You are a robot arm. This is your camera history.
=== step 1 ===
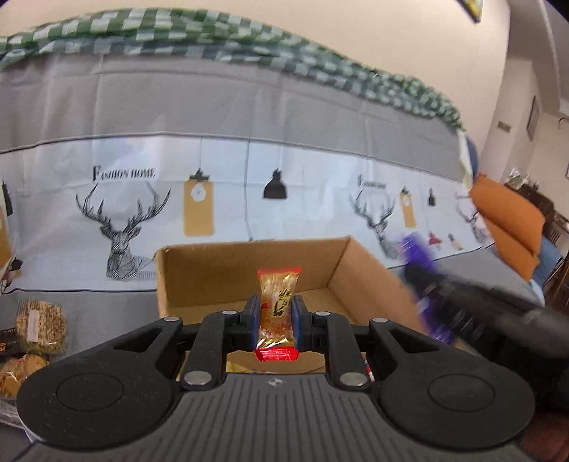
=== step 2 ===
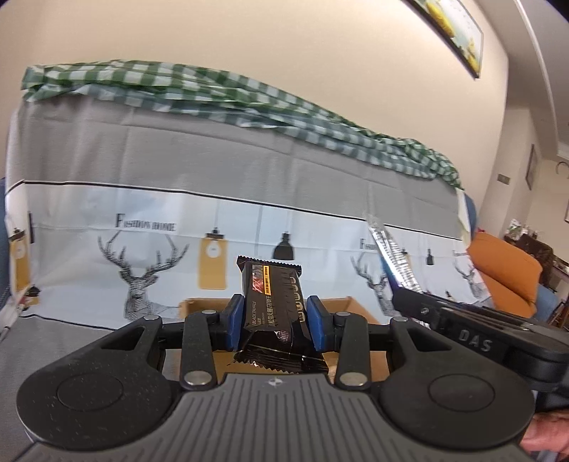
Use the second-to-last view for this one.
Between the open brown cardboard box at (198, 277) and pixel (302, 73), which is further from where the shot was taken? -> Seen from the camera, of pixel (302, 73) and the open brown cardboard box at (198, 277) the further one is pixel (302, 73).
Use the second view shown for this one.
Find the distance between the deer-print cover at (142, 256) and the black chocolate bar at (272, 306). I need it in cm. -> Taking depth into account, the deer-print cover at (142, 256) and the black chocolate bar at (272, 306) are 42.1cm apart.
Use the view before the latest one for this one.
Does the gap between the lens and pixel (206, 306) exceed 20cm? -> Yep
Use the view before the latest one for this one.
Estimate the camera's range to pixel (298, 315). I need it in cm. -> The distance between the lens and pixel (298, 315) is 11.4cm.
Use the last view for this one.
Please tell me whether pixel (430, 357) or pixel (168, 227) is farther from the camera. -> When pixel (430, 357) and pixel (168, 227) are compared by camera distance, the farther is pixel (168, 227).
